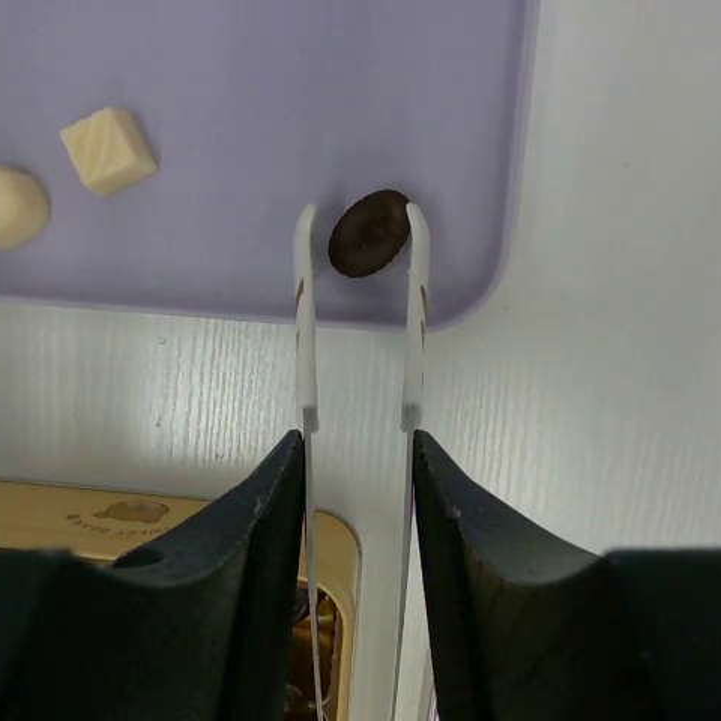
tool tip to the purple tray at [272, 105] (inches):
5.9
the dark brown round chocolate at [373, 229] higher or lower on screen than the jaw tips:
higher
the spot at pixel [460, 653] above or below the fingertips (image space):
below
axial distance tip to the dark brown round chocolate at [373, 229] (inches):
3.8
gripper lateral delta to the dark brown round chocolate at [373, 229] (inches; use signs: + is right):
0.2
